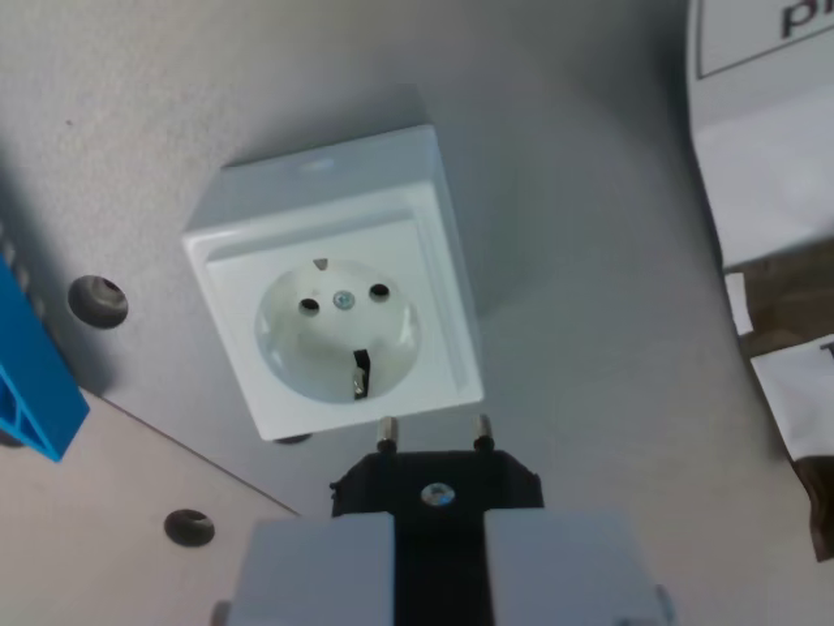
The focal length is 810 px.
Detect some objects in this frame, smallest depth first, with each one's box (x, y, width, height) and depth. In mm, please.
- white power socket: [182, 127, 301, 313], 203 mm
- blue plastic part: [0, 261, 89, 201], 226 mm
- brown package with white label: [735, 241, 99, 320], 234 mm

